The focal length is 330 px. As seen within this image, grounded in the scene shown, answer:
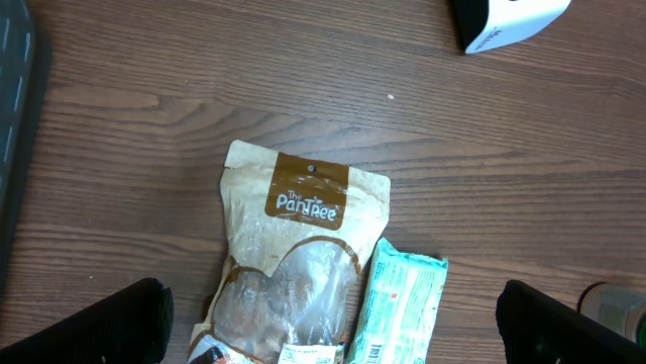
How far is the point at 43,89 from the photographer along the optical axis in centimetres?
27.3

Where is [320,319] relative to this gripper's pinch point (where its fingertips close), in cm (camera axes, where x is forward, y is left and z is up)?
(19.1, 0.4, -8.5)

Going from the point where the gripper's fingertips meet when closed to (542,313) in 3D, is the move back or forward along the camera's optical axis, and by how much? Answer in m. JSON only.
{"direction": "back", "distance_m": 0.021}

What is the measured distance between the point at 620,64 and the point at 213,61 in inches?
17.78

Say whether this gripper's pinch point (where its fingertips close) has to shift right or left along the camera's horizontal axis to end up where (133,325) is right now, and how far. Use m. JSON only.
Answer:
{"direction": "left", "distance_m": 0.046}

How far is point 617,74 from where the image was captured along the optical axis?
0.375m

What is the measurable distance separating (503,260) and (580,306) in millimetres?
115

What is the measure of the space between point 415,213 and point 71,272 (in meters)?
0.319

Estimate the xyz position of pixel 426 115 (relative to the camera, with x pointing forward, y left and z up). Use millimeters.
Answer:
(335, -103, 69)

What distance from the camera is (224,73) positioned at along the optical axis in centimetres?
30.0

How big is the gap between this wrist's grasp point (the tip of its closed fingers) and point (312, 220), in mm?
193

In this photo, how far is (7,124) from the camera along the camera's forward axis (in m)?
0.229

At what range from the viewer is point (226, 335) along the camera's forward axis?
27.7cm

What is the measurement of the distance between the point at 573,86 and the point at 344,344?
1.235ft

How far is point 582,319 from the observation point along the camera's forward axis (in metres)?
0.070

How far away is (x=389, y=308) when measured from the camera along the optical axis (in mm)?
305

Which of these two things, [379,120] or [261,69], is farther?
[379,120]

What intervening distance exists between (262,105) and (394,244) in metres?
0.187

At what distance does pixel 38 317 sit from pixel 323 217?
25.7cm

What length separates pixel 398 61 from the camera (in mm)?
329

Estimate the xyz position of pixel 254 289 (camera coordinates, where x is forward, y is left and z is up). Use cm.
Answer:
(27.3, 5.9, -8.9)

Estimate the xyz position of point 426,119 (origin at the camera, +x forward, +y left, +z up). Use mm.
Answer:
(335, -103, 65)

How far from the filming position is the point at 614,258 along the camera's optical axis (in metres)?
0.377

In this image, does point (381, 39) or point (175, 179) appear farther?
point (381, 39)

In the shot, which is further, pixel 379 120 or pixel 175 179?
pixel 379 120
